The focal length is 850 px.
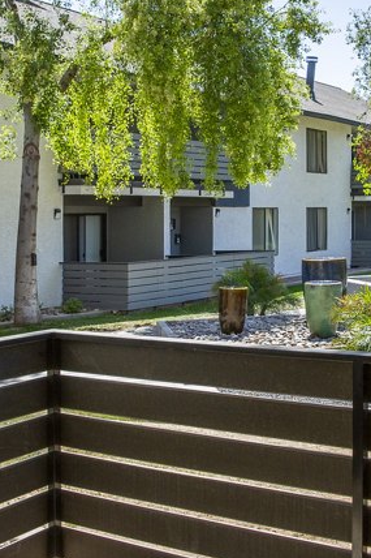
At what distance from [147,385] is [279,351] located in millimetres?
632

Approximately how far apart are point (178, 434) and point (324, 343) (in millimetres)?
9784

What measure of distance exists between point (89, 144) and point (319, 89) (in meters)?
20.5

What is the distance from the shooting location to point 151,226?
21.4 metres

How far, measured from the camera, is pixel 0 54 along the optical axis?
51.4 ft

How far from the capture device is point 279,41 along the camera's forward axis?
15971 millimetres

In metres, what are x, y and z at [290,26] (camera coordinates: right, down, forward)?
(2.07, -4.95, 16.46)

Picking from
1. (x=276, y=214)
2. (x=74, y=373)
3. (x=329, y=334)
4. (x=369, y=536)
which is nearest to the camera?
(x=369, y=536)

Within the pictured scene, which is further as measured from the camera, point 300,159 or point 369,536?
point 300,159

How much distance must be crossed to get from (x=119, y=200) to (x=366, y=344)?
12.3m

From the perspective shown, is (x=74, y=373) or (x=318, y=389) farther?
(x=74, y=373)

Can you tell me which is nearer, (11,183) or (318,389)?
(318,389)

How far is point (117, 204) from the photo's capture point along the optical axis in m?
21.8

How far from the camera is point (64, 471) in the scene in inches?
149

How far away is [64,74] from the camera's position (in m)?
16.1

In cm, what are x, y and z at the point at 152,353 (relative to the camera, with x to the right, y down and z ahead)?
(-13, 30, 345)

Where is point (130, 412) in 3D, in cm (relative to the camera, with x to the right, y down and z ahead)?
(-22, 55, 352)

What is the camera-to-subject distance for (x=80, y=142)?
52.0 feet

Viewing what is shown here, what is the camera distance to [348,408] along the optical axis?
118 inches

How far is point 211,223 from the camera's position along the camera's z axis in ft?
80.5

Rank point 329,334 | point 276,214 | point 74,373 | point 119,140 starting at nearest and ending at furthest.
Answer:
1. point 74,373
2. point 329,334
3. point 119,140
4. point 276,214

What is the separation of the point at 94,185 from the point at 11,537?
1480 centimetres

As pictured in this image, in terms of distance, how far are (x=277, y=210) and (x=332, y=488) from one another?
24622 mm
